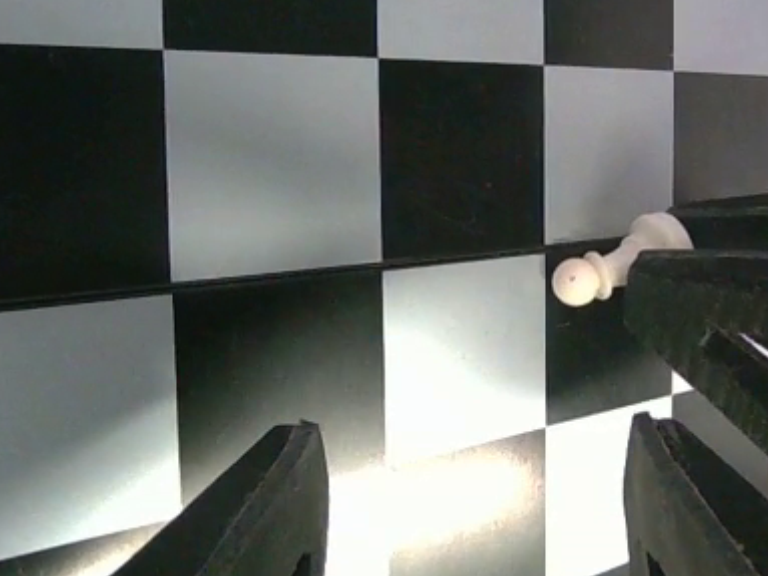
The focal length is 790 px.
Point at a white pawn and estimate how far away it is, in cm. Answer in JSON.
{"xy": [582, 279], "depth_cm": 13.6}
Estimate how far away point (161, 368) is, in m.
0.11
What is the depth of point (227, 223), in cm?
11.1
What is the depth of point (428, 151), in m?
0.13
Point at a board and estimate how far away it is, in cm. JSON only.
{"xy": [235, 95], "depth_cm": 11.1}
